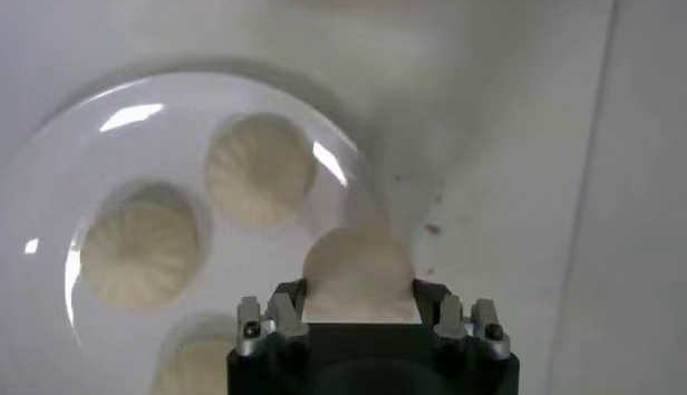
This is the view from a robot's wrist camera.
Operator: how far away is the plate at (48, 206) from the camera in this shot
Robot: Somewhere near 28.4cm.
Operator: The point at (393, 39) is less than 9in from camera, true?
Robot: no
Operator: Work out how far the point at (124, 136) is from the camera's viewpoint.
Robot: Close to 29.1cm.
